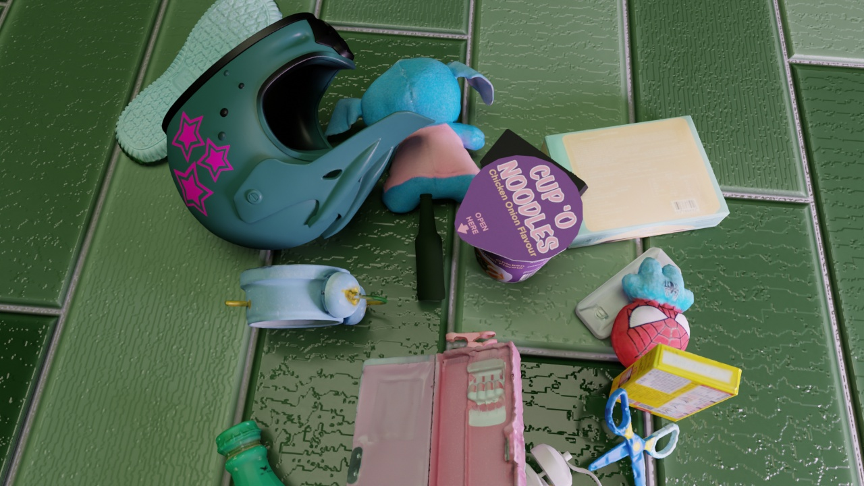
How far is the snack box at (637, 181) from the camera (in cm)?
76.5
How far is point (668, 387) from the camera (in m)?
0.601
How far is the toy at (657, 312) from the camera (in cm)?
67.9
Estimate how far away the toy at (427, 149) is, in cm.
76.5
